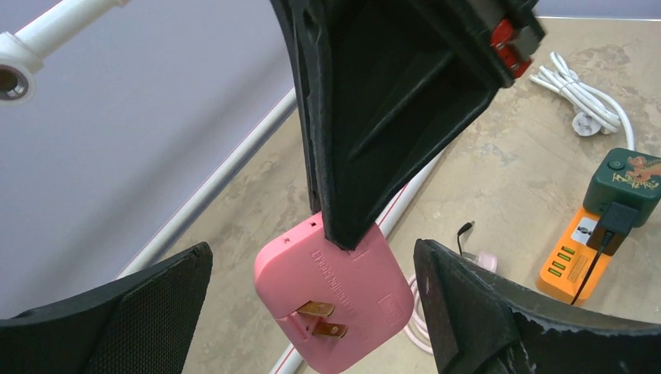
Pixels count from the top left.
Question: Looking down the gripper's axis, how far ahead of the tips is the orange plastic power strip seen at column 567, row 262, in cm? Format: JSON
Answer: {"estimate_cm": 10.2}

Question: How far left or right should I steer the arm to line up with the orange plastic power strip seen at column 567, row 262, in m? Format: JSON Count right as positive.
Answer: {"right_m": 0.264}

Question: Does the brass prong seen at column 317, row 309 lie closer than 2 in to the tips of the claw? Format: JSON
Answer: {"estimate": true}

